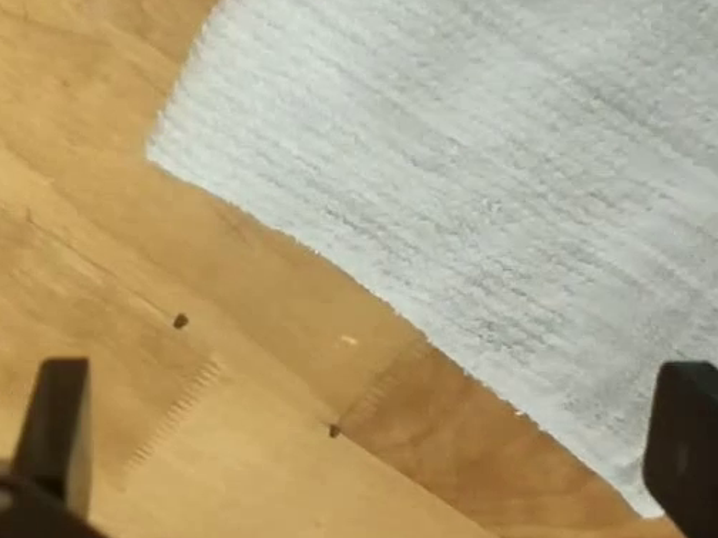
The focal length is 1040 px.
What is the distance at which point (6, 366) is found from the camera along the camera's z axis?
37.3 cm

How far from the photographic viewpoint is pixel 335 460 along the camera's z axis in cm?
37.9

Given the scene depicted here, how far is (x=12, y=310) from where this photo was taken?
1.185ft

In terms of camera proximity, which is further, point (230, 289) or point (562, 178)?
point (230, 289)

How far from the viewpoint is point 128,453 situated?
386 mm

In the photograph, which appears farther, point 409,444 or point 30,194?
point 409,444

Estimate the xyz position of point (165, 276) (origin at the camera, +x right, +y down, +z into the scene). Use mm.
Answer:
(-66, 3, 350)

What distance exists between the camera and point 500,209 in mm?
326

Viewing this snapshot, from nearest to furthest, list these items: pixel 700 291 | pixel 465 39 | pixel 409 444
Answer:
pixel 465 39, pixel 700 291, pixel 409 444

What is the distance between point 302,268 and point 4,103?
111 mm

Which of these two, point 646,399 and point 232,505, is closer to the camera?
point 646,399

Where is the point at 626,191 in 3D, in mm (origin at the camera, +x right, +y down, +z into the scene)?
(75, -23, 320)

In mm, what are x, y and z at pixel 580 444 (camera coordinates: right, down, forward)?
(71, 58, 363)

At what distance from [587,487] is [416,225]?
0.114m

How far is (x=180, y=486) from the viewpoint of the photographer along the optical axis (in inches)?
15.41

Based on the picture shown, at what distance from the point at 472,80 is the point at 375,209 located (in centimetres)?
5.0

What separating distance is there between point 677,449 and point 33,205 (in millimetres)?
240

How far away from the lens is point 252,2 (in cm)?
30.1

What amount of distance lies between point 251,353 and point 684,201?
14.4 centimetres

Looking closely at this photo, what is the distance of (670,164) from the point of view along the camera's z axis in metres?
0.316

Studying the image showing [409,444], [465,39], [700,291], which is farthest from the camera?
[409,444]

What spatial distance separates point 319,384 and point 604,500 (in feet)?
0.339

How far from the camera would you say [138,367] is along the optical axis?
0.368 meters
